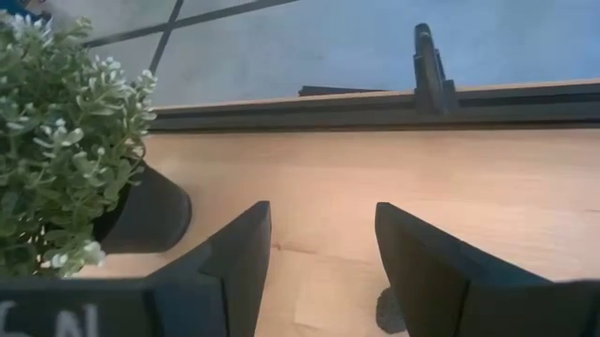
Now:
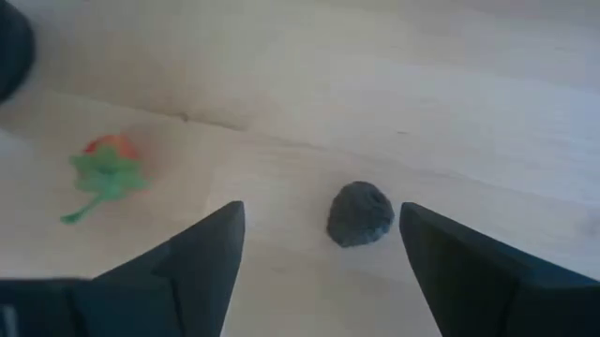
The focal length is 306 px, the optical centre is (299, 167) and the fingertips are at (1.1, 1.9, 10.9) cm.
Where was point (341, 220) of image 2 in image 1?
[383, 315]
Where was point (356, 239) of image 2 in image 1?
[396, 327]
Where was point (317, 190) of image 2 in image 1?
[366, 293]
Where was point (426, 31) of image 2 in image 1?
[428, 178]
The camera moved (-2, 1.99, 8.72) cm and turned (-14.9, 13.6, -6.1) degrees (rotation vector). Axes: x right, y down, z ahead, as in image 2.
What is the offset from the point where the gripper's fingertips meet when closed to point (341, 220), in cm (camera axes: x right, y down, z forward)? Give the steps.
In image 1: (383, 315)
Lens distortion: small
With the camera's turn undone = (383, 315) rotated by (14.9, -13.6, 6.1) degrees = (294, 226)
Disparity in x = 294 - 341 = -47 px
Pixels from centre = 294 - 299 = -5 px
Depth = (focal length * move right - pixels from centre * move ahead) / disparity = (306 * (-2) - (-5) * 8.72) / (-47) = (-612 - (-43.6)) / (-47) = -568.4 / (-47) = 12.1 cm
Right of the camera = (x - centre x) * depth / focal length = (341 - 299) * 12.1 / 306 = 1.7 cm
Down from the camera = (y - centre y) * depth / focal length = (220 - 167) * 12.1 / 306 = 2.1 cm
From the fingertips = (right, down, depth) - fingertips = (1.7, 2.1, 12.1) - (1.1, 1.9, 10.9) = (0.6, 0.2, 1.2) cm
Is that point where the fingertips would close? maybe
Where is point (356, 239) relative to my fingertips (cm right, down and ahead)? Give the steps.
In image 1: (396, 327)
Lens distortion: small
With the camera's turn undone = (396, 327) rotated by (14.9, -13.6, 6.1) degrees = (304, 236)
Disparity in x = 304 - 356 = -52 px
Pixels from centre = 304 - 299 = 5 px
Depth = (focal length * move right - pixels from centre * move ahead) / disparity = (306 * (-2) - 5 * 8.72) / (-52) = (-612 - 43.6) / (-52) = -655.6 / (-52) = 12.6 cm
Right of the camera = (x - centre x) * depth / focal length = (356 - 299) * 12.6 / 306 = 2.3 cm
Down from the camera = (y - centre y) * depth / focal length = (239 - 167) * 12.6 / 306 = 3.0 cm
From the fingertips = (right, down, depth) - fingertips = (2.3, 3.0, 12.6) - (1.1, 1.9, 10.9) = (1.2, 1.1, 1.7) cm
Is that point where the fingertips would close? maybe
